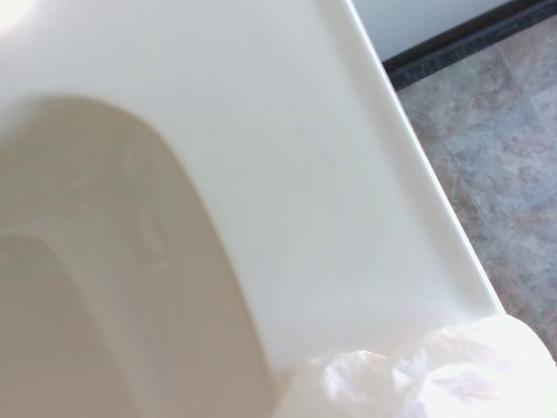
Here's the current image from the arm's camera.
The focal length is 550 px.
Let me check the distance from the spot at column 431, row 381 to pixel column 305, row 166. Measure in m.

0.117 m

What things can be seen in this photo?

Sink basin, pale countertop, crinkled whitish plastic, mottled floor, dark baseboard

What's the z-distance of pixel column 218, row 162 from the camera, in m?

0.281 m

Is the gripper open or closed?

Can't tell; no gripper is clearly visible

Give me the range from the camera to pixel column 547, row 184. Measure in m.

1.131 m

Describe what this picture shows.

A tilted, close-up view of a pale countertop with a rounded sink basin on the left, crinkled whitish plastic at the bottom, and a mottled grey-brown floor beside a wall with dark trim at the right.

